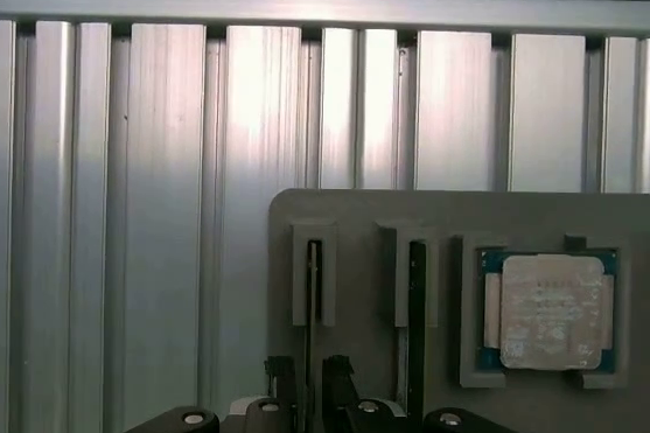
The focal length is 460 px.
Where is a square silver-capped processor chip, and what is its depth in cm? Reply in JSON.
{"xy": [551, 313], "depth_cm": 17.0}
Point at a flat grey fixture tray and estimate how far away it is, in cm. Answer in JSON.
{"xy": [370, 210], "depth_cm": 18.5}
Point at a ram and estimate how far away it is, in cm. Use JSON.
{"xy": [312, 287], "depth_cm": 15.8}
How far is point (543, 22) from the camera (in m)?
0.191
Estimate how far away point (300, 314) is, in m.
0.163
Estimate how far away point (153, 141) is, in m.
0.192
